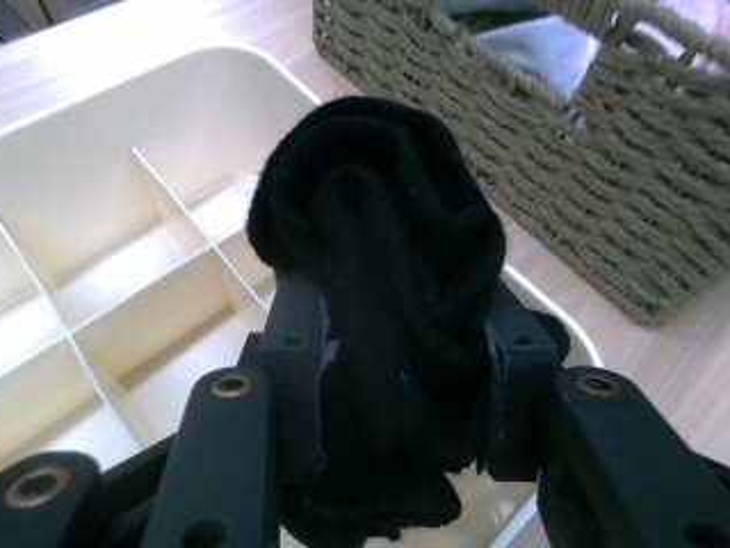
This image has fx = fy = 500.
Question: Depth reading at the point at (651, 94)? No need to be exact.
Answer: about 177 mm

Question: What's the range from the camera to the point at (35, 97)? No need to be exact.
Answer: about 277 mm

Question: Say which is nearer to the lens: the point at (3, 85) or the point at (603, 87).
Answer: the point at (603, 87)

